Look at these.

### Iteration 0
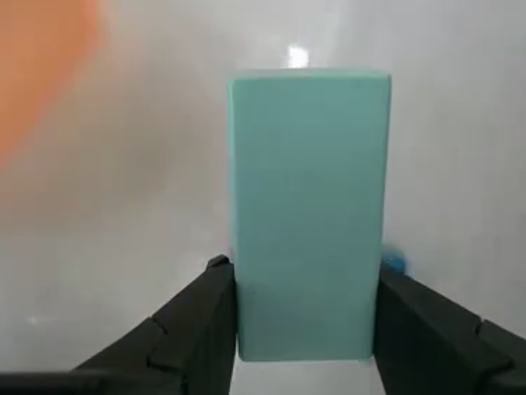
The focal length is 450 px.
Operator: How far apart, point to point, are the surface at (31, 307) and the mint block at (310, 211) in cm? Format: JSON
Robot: {"value_cm": 24.2}
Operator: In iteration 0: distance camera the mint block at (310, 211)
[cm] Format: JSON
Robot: {"value_cm": 8.3}

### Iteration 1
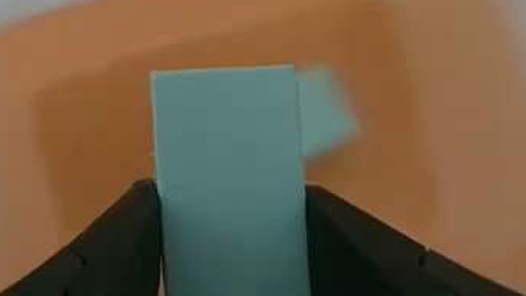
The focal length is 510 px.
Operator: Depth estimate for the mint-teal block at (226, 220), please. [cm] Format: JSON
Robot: {"value_cm": 9.6}
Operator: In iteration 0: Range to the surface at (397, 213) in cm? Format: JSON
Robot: {"value_cm": 28.1}
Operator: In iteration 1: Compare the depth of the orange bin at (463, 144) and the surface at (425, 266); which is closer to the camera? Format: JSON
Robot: {"value": "surface at (425, 266)"}
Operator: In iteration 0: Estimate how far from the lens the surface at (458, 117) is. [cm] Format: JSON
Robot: {"value_cm": 27.4}
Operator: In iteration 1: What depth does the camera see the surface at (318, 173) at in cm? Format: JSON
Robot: {"value_cm": 22.6}
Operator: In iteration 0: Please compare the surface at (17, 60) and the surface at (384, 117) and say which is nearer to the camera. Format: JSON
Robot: {"value": "surface at (384, 117)"}
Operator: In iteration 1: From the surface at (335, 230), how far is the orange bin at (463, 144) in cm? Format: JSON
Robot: {"value_cm": 16.4}
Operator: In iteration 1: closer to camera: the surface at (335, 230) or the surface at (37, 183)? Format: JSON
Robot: {"value": "surface at (335, 230)"}
